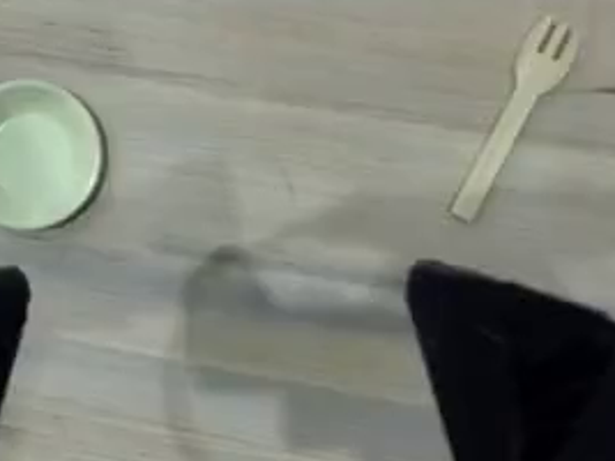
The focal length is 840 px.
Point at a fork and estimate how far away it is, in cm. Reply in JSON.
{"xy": [551, 44], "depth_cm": 43.2}
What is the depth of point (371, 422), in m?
0.442
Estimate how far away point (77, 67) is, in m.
0.454
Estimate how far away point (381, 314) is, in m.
0.441
